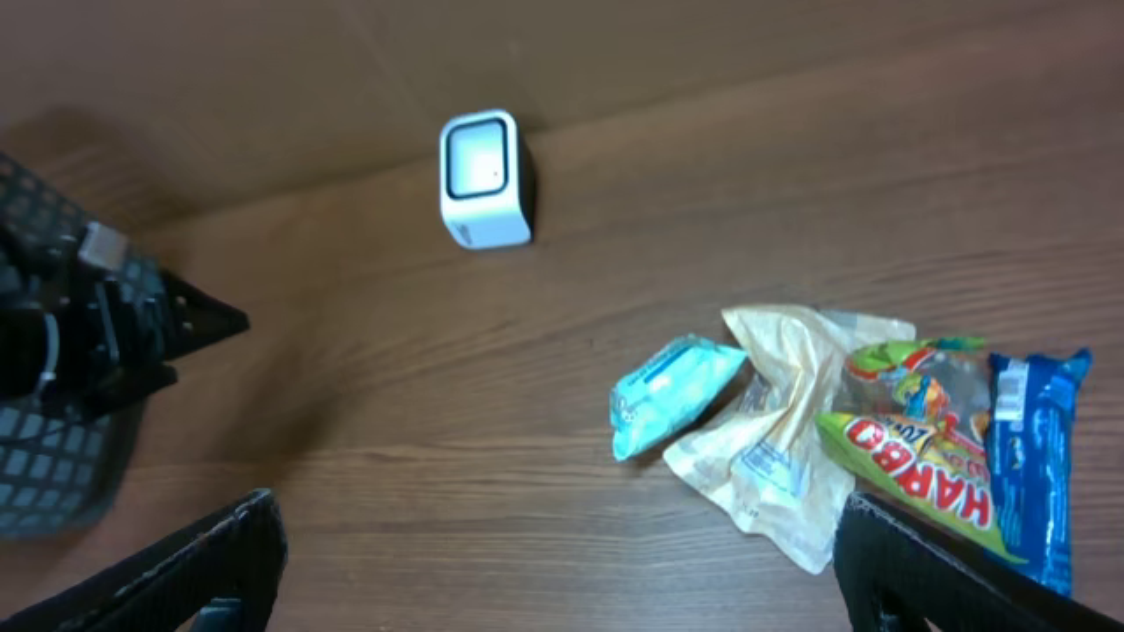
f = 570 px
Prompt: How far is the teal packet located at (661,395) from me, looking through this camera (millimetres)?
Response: The depth of the teal packet located at (661,395) is 454 mm.

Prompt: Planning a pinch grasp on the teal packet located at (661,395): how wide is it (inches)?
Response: Side to side, the width of the teal packet located at (661,395) is about 2.3 in.

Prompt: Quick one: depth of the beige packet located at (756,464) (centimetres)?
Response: The beige packet located at (756,464) lies at roughly 41.4 cm from the camera.

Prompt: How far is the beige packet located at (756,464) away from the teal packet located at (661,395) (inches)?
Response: The segment joining the beige packet located at (756,464) and the teal packet located at (661,395) has a length of 3.4 in.

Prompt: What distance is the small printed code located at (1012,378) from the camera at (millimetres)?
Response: The distance between the lens and the small printed code located at (1012,378) is 392 mm.

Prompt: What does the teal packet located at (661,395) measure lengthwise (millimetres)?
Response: At its longest, the teal packet located at (661,395) measures roughly 112 mm.

